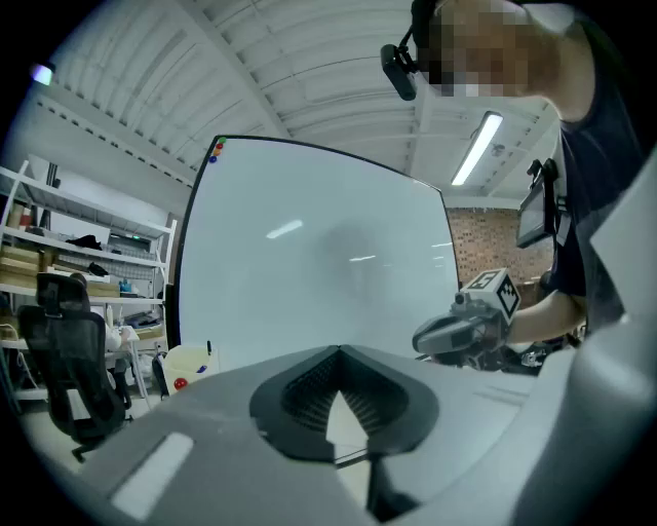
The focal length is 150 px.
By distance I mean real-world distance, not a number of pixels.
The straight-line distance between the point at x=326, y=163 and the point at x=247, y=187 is 29.3 centimeters.
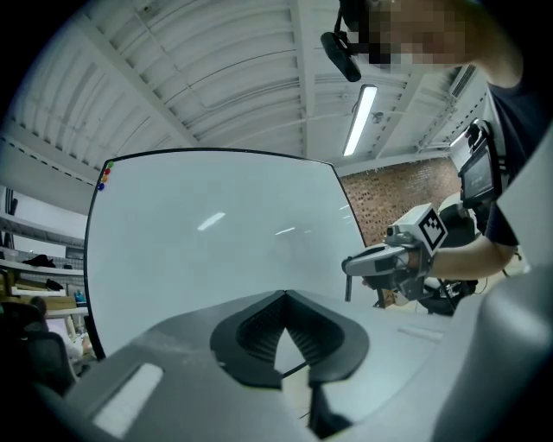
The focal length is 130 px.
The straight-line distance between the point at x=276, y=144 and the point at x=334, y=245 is 186.9 centimeters.
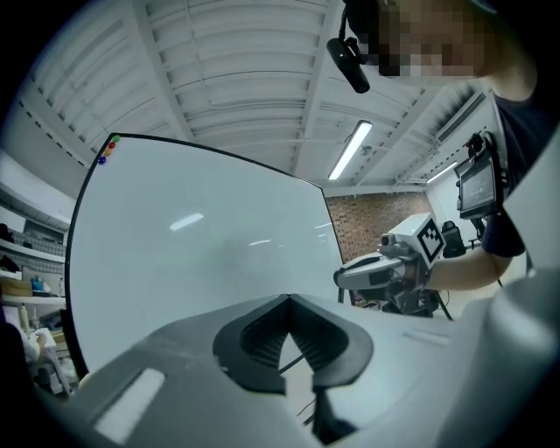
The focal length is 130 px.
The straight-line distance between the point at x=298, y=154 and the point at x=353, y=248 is 202.3 centimeters.
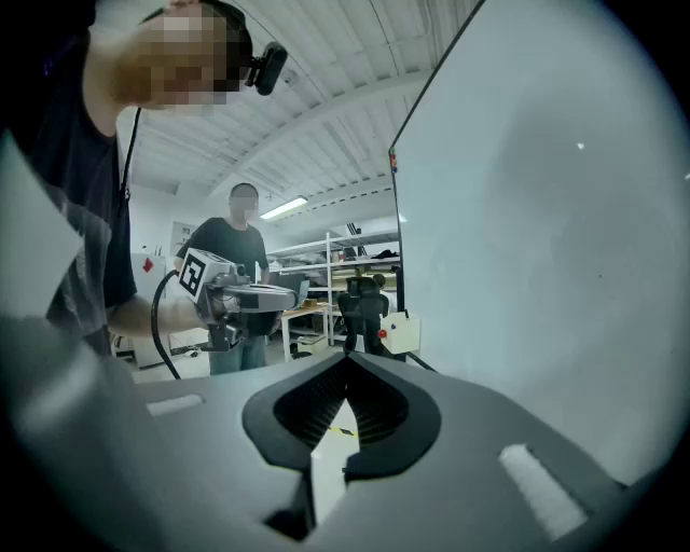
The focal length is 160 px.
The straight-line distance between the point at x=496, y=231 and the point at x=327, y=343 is 281.5 centimeters.
